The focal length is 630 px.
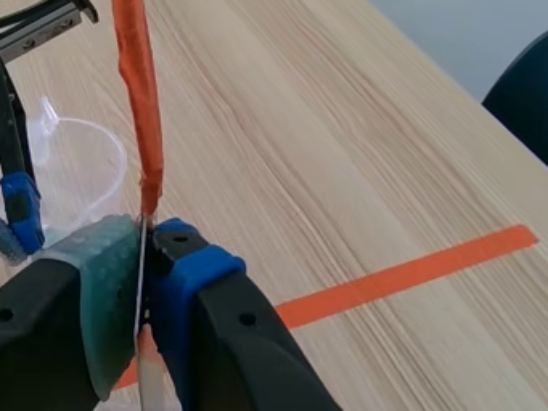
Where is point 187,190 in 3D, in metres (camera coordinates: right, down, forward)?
(-0.068, -0.012, 0.490)

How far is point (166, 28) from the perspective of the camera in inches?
25.05

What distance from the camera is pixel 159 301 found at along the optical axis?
4.37 inches

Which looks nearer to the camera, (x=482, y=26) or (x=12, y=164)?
(x=12, y=164)

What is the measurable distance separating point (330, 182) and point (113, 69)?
23.5cm

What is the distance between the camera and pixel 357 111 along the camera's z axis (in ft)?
1.882

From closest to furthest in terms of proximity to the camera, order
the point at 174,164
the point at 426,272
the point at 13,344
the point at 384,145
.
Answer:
the point at 13,344 < the point at 426,272 < the point at 174,164 < the point at 384,145

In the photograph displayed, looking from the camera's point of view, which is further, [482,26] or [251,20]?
[482,26]

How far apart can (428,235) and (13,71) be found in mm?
395

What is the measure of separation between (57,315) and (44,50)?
56.5 centimetres

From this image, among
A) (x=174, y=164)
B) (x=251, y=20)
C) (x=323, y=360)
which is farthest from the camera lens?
(x=251, y=20)

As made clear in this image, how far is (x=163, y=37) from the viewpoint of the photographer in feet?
2.050

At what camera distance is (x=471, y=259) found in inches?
18.56

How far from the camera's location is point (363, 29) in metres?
0.662

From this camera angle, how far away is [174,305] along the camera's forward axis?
0.341ft

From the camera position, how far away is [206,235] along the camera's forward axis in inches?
18.17

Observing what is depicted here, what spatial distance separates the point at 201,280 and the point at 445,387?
339 millimetres

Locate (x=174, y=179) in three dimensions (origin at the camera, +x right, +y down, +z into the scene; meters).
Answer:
(-0.080, -0.021, 0.497)

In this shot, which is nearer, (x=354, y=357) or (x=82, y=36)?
(x=354, y=357)

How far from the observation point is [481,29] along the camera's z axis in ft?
3.120

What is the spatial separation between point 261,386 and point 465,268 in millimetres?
414

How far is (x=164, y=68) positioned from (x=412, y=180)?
0.818 ft

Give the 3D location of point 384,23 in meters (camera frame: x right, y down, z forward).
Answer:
(0.113, -0.189, 0.674)
